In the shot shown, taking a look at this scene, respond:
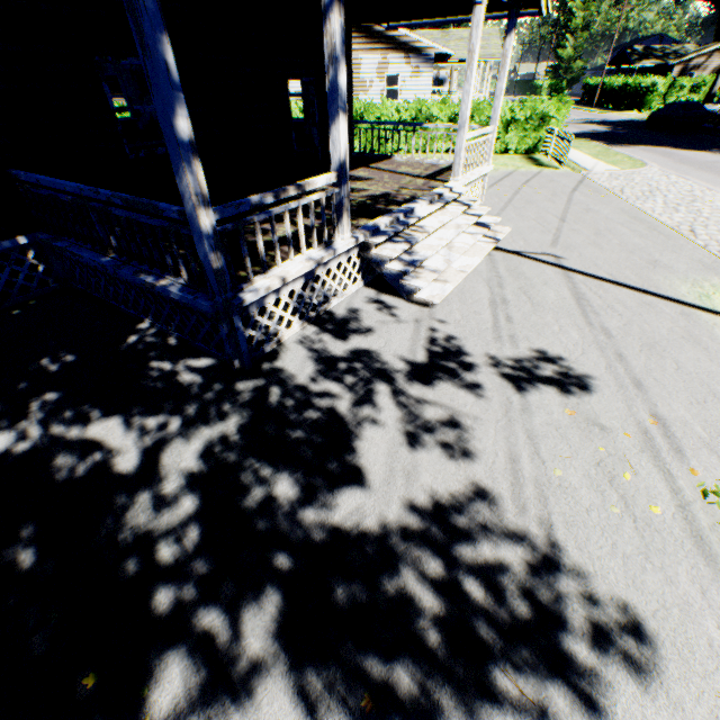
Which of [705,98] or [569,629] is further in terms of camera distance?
[705,98]

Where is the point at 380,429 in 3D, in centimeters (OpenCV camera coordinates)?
(24, 79, 411)

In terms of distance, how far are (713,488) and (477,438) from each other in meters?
2.19

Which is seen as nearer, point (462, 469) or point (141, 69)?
point (462, 469)

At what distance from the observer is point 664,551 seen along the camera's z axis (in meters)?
3.01

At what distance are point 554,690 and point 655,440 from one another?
9.27ft

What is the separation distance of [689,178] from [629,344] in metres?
13.8

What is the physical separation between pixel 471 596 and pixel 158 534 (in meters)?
2.69

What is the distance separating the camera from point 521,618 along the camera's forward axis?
2.65 meters

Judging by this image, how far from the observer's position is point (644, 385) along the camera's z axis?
15.2ft

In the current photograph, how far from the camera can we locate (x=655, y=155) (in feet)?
59.3

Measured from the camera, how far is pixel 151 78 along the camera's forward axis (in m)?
3.02

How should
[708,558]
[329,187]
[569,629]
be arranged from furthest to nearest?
[329,187] > [708,558] > [569,629]

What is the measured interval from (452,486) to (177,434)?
306 centimetres

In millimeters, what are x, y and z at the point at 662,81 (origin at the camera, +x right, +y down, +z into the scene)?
(30495, -28110, 36344)

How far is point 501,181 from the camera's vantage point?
14.0m

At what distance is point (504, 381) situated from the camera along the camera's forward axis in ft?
15.5

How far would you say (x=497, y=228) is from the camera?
354 inches

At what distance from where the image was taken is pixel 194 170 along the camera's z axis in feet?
11.4

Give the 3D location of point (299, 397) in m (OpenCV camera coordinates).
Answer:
(-0.76, 0.47, 4.54)

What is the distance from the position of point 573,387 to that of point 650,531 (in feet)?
6.16

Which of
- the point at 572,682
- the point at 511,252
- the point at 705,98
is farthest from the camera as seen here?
the point at 705,98

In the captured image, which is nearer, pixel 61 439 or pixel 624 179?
pixel 61 439
